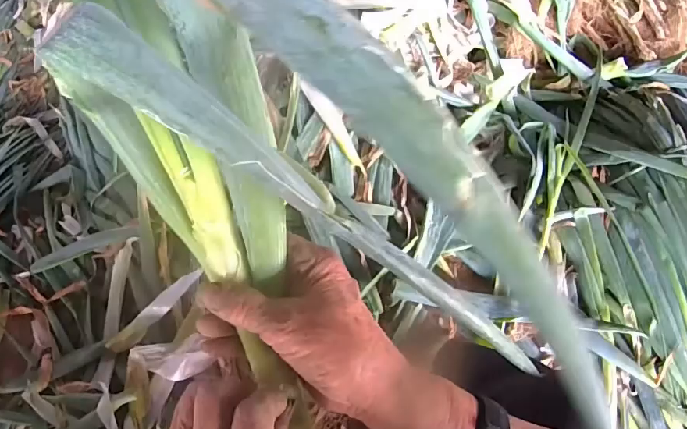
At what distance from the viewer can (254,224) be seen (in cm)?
28.0

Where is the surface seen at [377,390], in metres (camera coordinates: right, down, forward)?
(0.022, 0.094, 0.250)

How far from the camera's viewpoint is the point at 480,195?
0.178 m

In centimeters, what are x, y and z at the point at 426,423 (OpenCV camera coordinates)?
(5.2, 11.3, 24.9)

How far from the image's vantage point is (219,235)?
0.916 ft

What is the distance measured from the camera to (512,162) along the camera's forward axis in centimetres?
97.2

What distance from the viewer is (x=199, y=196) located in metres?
0.276

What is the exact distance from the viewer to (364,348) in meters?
0.252

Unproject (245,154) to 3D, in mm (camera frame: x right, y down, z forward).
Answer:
(-48, -30, 236)

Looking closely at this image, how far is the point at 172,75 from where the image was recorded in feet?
0.752

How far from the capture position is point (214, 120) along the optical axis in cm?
23.4

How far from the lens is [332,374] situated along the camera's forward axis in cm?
24.9
